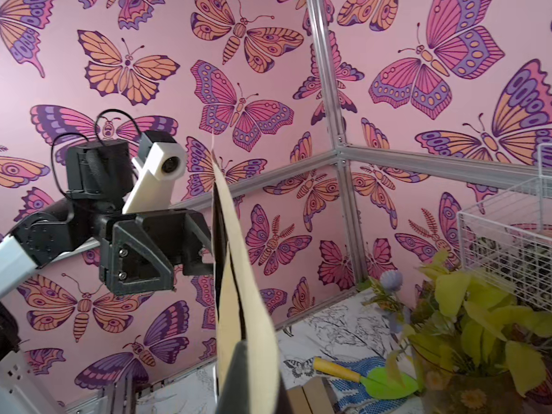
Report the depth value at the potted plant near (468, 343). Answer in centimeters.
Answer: About 54.9 cm.
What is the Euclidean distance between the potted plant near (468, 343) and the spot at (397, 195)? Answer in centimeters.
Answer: That's roughly 34.6 cm.
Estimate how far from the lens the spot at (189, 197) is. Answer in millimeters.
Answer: 827 mm or so.
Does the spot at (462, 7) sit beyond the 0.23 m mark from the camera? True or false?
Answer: true
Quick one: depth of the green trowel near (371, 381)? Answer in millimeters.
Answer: Close to 710 mm.
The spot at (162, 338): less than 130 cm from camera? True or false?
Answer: true
